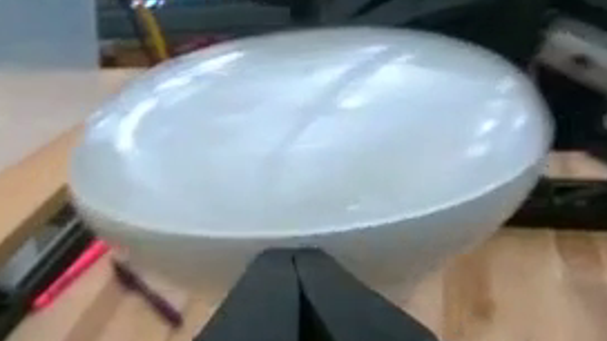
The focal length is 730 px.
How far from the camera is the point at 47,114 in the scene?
92.8 cm

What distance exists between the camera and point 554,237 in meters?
0.689

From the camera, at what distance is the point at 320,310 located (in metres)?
0.083

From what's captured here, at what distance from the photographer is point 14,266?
2.244 feet

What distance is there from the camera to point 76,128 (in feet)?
3.203

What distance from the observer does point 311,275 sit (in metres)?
0.094

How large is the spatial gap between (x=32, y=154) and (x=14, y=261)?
0.791 feet

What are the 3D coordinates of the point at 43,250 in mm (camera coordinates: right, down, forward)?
(-258, 79, 694)

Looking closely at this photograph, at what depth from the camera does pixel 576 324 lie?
569 millimetres

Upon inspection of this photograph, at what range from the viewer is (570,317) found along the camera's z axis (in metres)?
0.578

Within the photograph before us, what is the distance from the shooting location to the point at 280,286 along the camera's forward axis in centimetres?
8.9

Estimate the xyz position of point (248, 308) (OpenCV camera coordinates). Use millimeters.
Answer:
(-6, 16, 82)

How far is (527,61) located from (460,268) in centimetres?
41.7

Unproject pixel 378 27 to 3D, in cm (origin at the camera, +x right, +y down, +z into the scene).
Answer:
(2.2, -4.4, 22.4)
